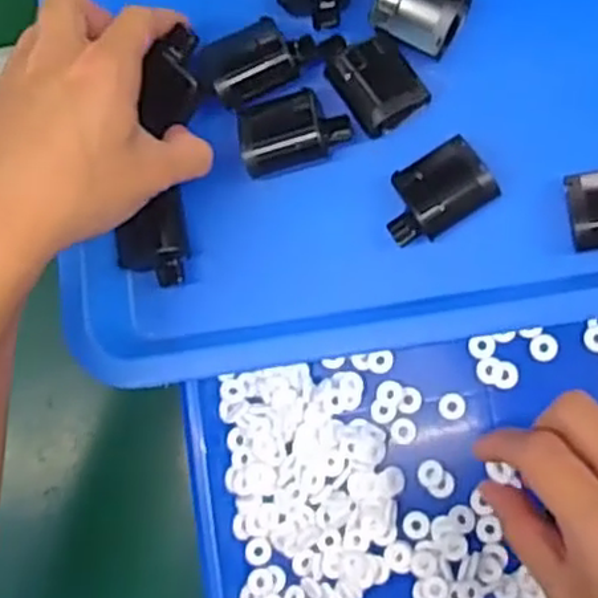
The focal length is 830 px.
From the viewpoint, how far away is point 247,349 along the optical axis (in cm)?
42.8

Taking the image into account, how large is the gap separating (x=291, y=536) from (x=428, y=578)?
0.239 feet

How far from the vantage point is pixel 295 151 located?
41.3cm

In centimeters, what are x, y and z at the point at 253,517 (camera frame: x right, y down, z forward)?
(-2.2, 11.3, 43.9)

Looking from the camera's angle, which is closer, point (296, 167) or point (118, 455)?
point (296, 167)

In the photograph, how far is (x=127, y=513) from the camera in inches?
19.33

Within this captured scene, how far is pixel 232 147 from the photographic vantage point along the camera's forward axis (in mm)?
421

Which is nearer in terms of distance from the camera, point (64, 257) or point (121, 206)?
point (121, 206)

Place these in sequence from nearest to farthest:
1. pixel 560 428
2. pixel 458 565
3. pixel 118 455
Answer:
pixel 560 428
pixel 458 565
pixel 118 455

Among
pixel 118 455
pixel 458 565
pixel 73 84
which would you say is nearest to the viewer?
pixel 73 84

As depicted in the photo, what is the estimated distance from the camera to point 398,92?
0.40 m

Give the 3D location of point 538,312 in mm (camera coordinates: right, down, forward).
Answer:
(122, 7, 410)

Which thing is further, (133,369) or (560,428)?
(133,369)

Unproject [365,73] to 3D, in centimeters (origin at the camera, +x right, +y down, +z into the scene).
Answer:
(3.3, -11.1, 39.9)

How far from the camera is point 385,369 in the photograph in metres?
0.43

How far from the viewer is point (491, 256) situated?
1.371ft

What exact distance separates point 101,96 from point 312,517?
230 mm

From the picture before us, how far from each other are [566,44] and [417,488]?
0.24 meters

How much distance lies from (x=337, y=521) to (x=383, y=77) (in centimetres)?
22.5

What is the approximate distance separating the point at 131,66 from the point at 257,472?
21.3 centimetres

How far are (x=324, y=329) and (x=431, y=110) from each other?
0.13 meters

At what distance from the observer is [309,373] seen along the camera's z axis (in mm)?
442

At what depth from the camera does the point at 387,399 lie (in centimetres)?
42.9
